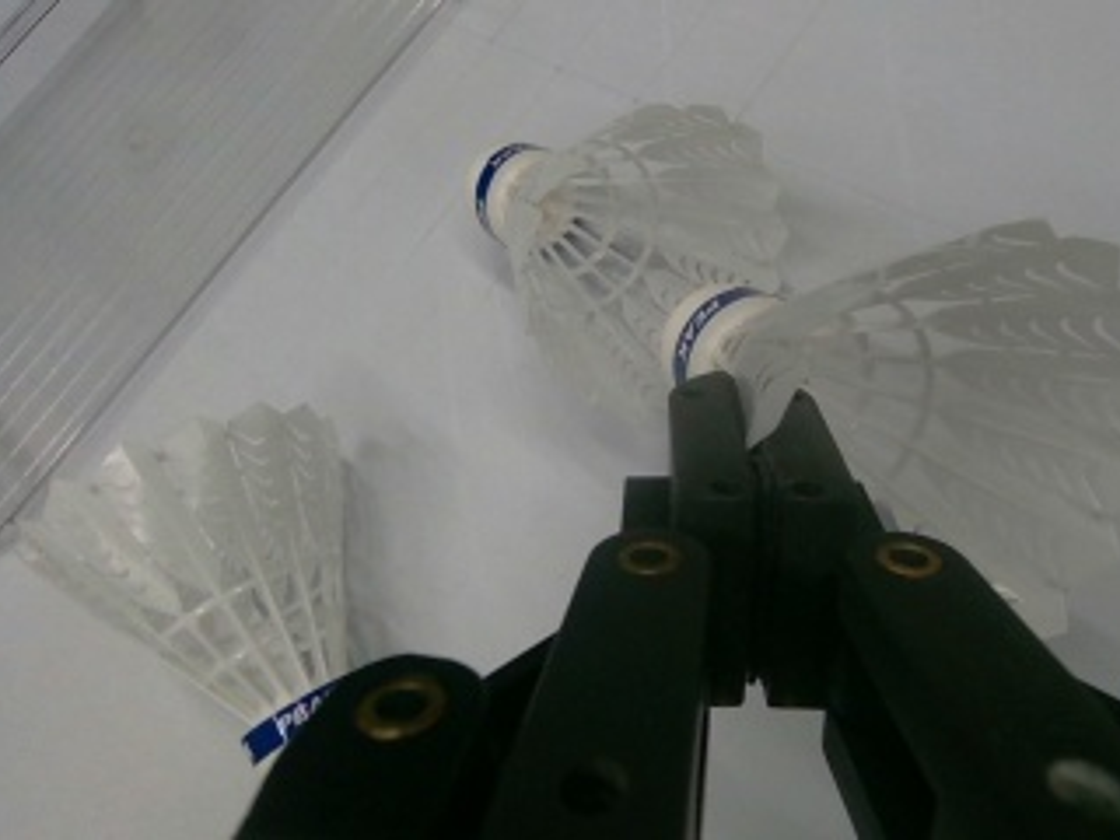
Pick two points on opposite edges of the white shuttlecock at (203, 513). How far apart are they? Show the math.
True size ~ 5.6 cm
Edges: (125, 446), (345, 635)
Size in the image = sqrt((345 - 125)**2 + (635 - 446)**2) = 290 px
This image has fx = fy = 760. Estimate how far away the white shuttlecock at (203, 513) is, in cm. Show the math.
Depth = focal length * true size / size in the image = 760 * 5.6 / 290 = 14.7 cm
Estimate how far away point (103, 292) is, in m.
0.246
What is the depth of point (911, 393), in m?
0.129
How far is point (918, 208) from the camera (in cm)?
17.6
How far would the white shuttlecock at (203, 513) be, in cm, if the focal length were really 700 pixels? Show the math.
Depth = focal length * true size / size in the image = 700 * 5.6 / 290 = 13.5 cm
